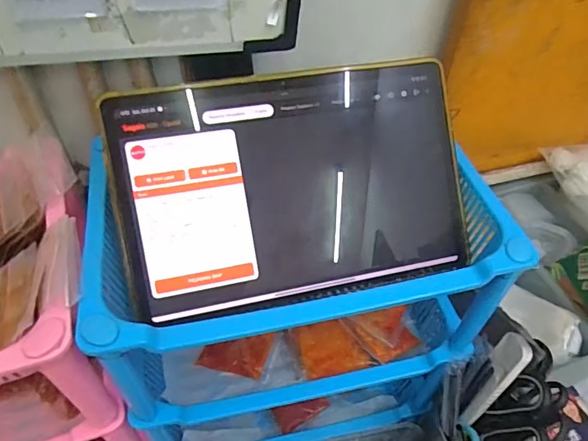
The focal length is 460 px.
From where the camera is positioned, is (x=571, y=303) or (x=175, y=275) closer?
(x=175, y=275)

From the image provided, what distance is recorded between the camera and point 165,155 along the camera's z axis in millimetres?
321

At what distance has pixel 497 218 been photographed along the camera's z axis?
338mm

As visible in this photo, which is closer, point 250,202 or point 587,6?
point 250,202

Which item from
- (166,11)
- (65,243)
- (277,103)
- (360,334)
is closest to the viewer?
(65,243)

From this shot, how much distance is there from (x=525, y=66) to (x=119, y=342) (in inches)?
21.54

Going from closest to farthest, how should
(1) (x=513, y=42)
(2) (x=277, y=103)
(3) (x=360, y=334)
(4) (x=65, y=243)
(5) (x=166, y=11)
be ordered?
(4) (x=65, y=243) < (2) (x=277, y=103) < (5) (x=166, y=11) < (3) (x=360, y=334) < (1) (x=513, y=42)

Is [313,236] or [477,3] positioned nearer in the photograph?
[313,236]

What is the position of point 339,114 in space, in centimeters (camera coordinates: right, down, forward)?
(3.4, -7.9, 34.3)

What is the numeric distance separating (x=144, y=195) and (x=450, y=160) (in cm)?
23.3

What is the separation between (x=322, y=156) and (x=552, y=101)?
0.456m

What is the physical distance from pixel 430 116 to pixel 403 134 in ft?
0.085

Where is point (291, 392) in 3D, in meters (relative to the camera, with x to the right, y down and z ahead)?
(-0.002, 0.153, 0.408)

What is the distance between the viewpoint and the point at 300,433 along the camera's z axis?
53.4 cm

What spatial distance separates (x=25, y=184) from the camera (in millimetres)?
339

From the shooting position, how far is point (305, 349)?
441 mm

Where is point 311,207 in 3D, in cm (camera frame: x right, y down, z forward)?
(1.3, -1.0, 34.5)

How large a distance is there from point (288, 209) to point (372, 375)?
18.5 cm

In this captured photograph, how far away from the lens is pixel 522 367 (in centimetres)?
41.9

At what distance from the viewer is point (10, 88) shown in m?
0.395

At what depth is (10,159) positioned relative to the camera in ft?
1.180

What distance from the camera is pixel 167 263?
319 millimetres

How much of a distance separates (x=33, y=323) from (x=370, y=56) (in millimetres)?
399
